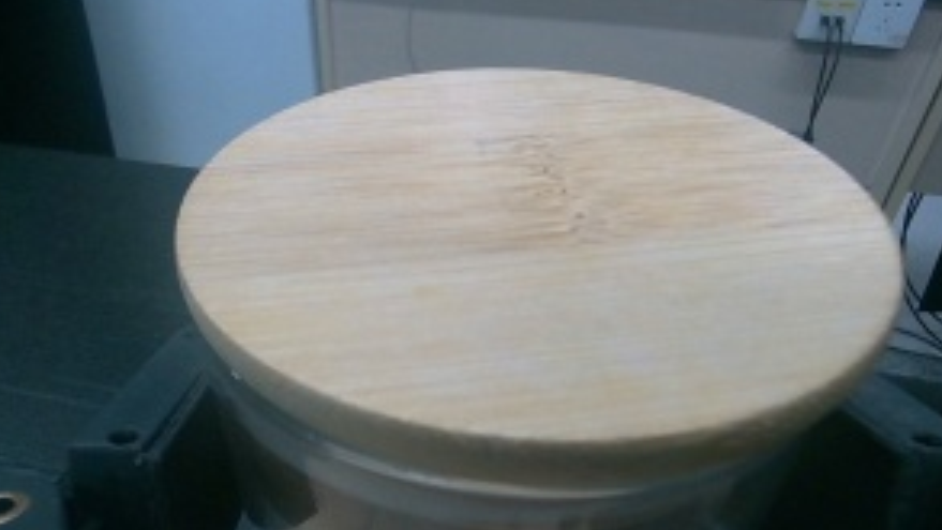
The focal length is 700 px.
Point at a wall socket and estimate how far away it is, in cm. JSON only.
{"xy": [834, 1], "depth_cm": 120.8}
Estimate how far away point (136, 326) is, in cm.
23.8
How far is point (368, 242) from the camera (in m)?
0.07
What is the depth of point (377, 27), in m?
1.46
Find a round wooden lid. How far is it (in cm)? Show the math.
Location: (541, 274)
Edge pixels: (184, 279), (898, 279)
Span in pixels = 898 - 184 = 714 px
Real span ≈ 6.8 cm
Depth = focal length · real span / span in pixels = 700 · 6.8 / 714 = 6.7 cm
